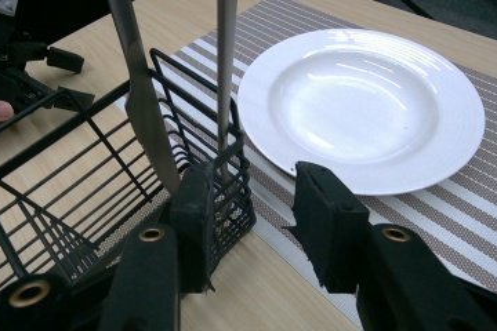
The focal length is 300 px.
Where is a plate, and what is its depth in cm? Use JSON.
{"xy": [363, 104], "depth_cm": 30.4}
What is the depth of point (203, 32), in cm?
42.0
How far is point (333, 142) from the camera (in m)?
0.281
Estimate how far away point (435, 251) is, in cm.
22.4
